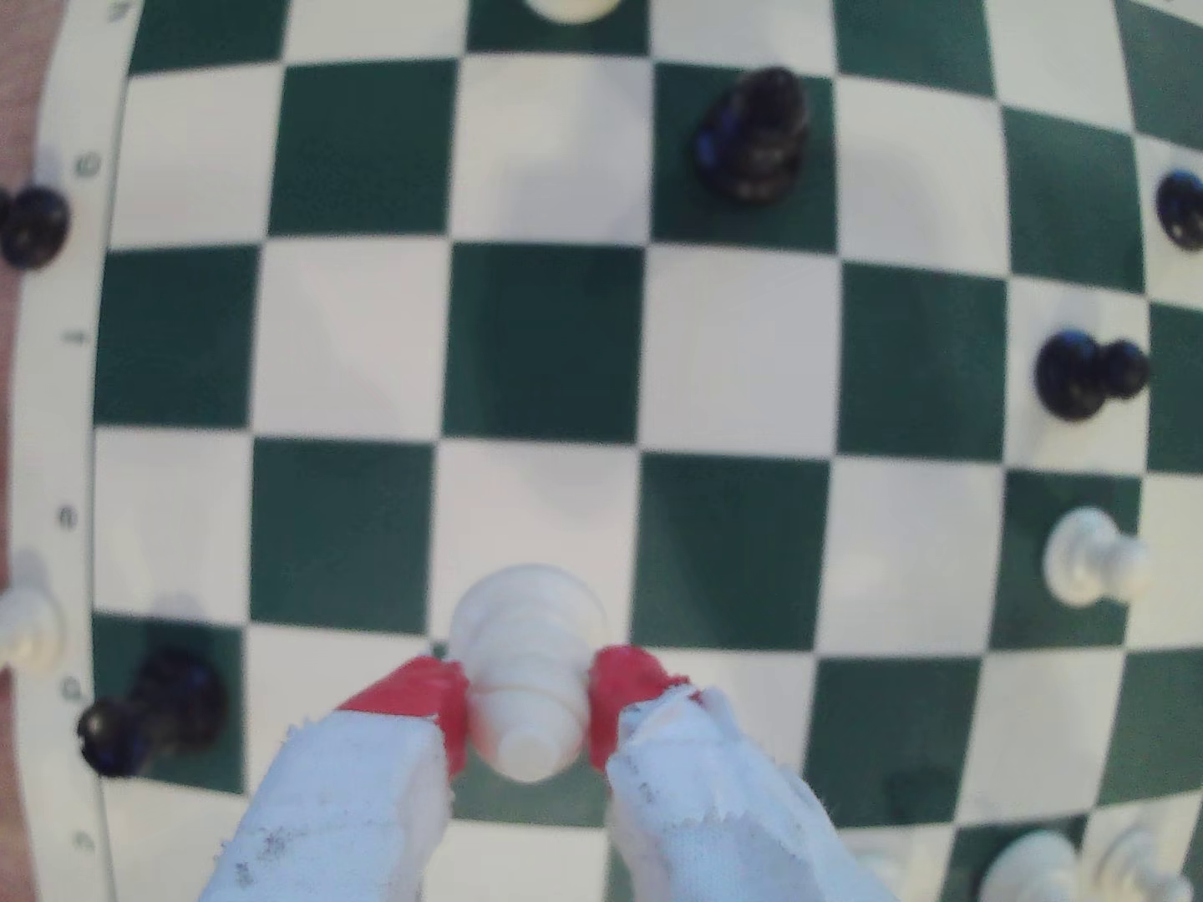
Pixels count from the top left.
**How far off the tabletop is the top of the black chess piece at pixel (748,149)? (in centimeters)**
around 3.5 centimeters

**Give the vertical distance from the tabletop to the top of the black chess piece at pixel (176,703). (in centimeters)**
around 3.7 centimeters

